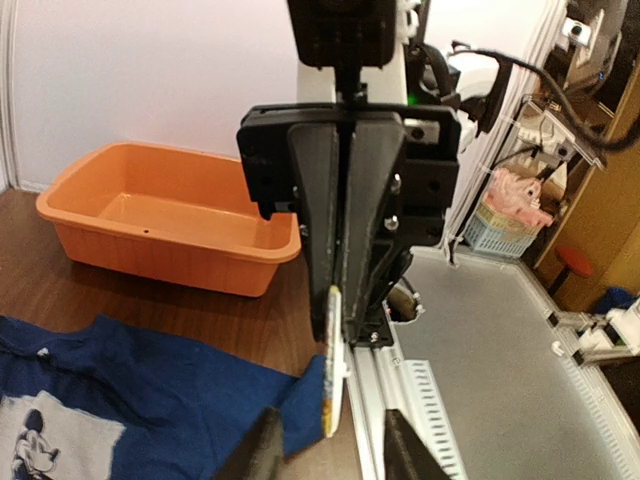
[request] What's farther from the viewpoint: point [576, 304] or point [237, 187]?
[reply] point [576, 304]
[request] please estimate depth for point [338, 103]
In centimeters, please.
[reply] The camera is 14.3 cm from point [338, 103].
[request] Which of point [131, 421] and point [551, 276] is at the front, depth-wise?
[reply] Pretty sure it's point [131, 421].
